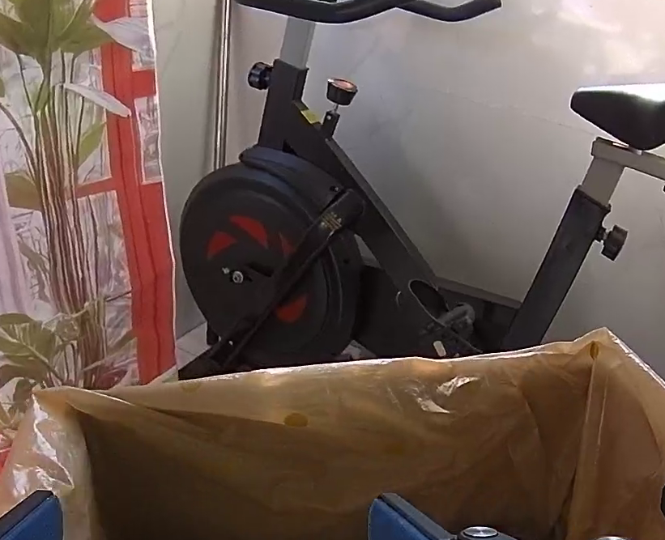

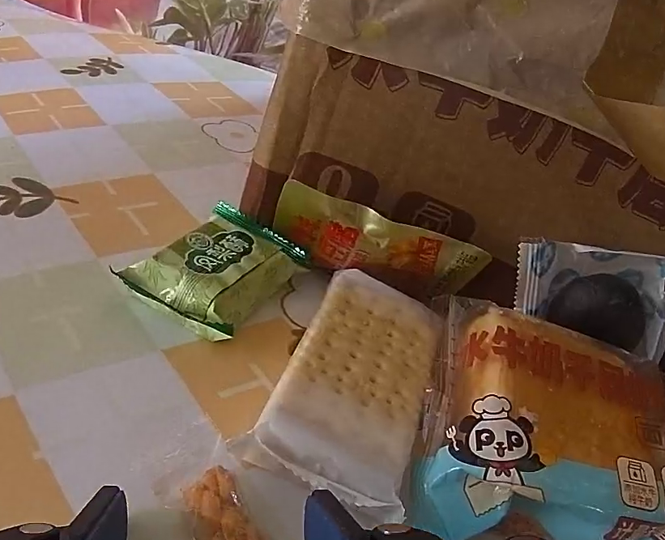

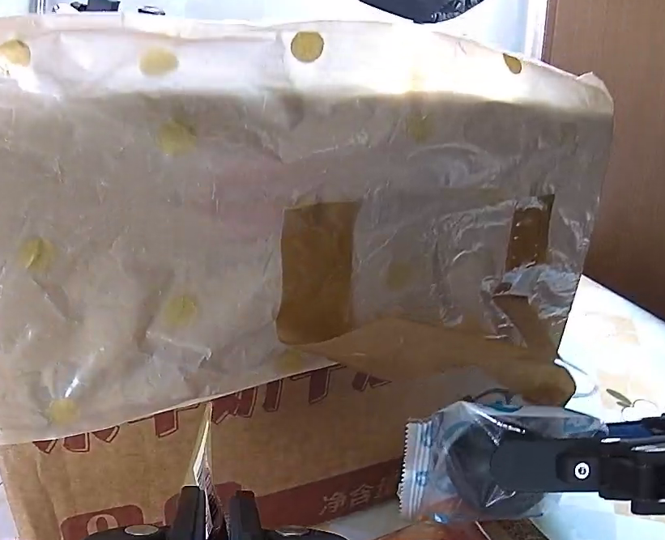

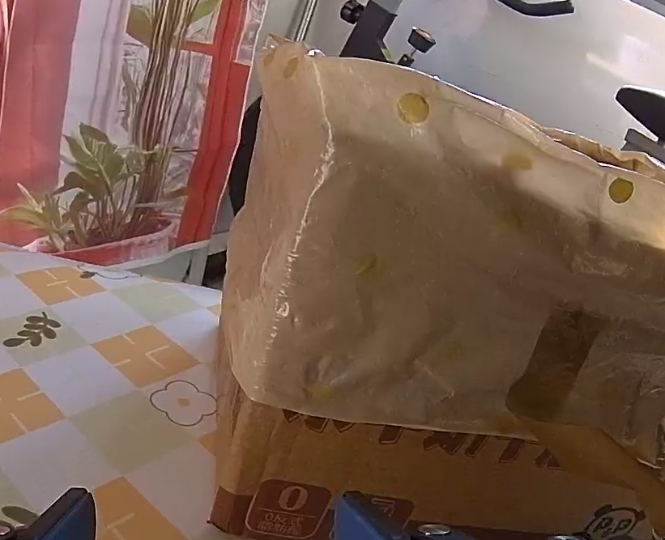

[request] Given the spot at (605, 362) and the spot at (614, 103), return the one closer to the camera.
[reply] spot at (605, 362)
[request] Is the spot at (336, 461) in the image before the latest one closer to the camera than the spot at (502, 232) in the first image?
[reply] Yes.
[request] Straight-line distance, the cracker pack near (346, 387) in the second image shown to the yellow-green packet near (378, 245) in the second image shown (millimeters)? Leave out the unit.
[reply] 63
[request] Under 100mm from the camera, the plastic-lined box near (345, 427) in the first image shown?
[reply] No.
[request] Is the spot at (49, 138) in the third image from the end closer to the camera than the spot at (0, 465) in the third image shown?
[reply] No.
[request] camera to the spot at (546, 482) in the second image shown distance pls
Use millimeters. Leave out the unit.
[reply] 170
